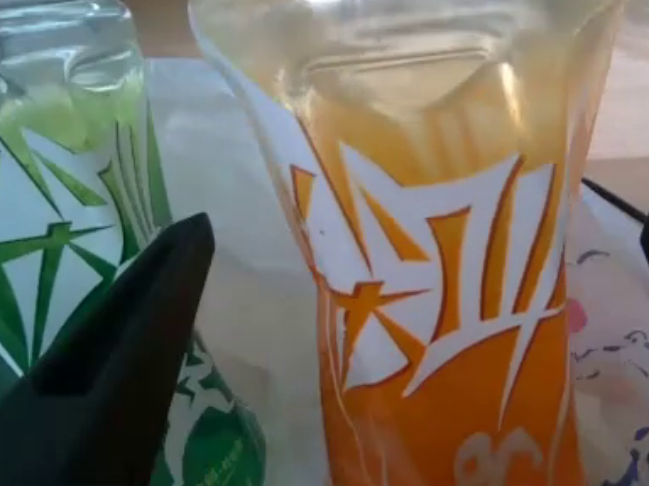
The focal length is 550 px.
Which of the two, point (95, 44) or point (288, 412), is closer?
point (95, 44)

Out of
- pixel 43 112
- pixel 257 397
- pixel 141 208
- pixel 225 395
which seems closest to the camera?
pixel 43 112

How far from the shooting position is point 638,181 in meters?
0.363

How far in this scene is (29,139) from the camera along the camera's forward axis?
0.335 feet

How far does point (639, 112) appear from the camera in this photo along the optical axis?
0.386 metres

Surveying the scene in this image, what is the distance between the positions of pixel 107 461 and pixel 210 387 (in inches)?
2.85

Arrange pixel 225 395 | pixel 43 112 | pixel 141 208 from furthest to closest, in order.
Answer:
pixel 225 395 → pixel 141 208 → pixel 43 112

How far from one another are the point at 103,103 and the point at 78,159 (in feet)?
0.040

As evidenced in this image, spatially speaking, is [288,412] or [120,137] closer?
[120,137]

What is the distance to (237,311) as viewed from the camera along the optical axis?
0.178 m

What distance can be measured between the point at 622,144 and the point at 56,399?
1.403 ft

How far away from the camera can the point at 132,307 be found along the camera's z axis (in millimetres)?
96

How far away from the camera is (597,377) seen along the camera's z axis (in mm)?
143

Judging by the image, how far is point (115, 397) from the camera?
3.24 inches

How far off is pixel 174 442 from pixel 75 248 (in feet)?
0.186

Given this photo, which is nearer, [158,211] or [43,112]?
[43,112]

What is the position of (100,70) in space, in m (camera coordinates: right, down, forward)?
(-0.042, -0.033, 0.111)

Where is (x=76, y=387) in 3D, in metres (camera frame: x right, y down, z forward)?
(-0.035, 0.021, 0.083)

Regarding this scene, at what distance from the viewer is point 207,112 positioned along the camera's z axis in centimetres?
17.8

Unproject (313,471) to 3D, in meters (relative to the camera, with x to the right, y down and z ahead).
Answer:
(-0.003, 0.081, 0.193)

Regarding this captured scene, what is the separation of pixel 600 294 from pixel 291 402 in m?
0.111

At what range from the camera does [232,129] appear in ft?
0.589
